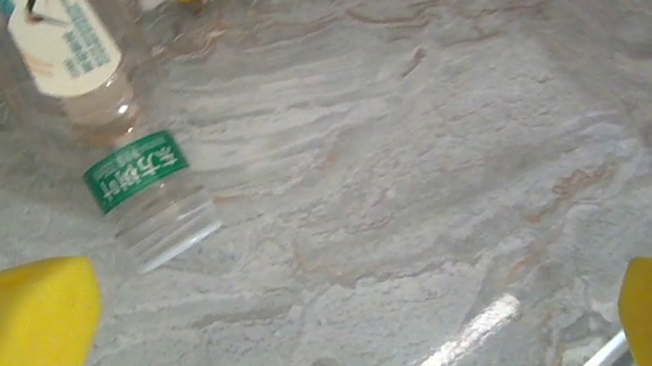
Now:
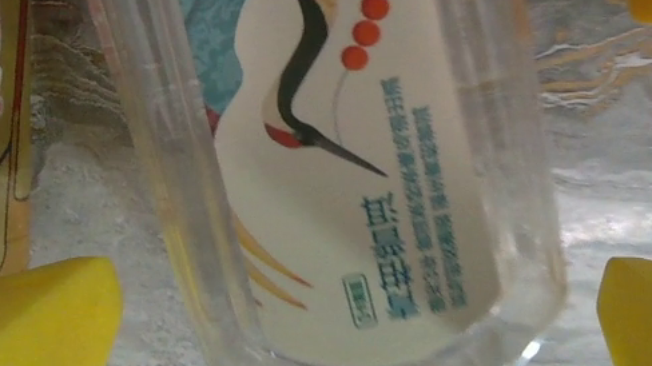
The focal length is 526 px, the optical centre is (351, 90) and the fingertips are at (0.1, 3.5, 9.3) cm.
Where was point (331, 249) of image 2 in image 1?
[57, 52]
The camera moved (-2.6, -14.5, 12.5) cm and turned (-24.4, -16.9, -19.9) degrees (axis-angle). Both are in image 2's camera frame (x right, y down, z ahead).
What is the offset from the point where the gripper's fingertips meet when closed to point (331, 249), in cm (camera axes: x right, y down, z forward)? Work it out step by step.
In image 1: (57, 52)
Lens distortion: small
Without the rotation = (57, 52) rotated by (24.4, 16.9, 19.9) degrees = (276, -256)
Disparity in y = -256 − 249 = -505 px
Pixels from centre = -256 − 90 = -346 px
Depth = (focal length × move down − pixels from centre × move ahead) ÷ disparity = (526 × (-14.5) − (-346) × 12.5) ÷ (-505) = (-7627 − (-4325)) ÷ (-505) = -3302 ÷ (-505) = 6.5 cm
Right of the camera = (x − centre x) × depth ÷ focal length = (331 − 351) × 6.5 ÷ 526 = -0.2 cm
Down from the camera = (y − centre y) × depth ÷ focal length = (249 − 90) × 6.5 ÷ 526 = 2.0 cm
Offset = (right, down, depth) − fingertips = (-0.2, 2.0, 6.5) − (0.1, 3.5, 9.3) = (-0.3, -1.5, -2.8) cm
Between the fingers? no
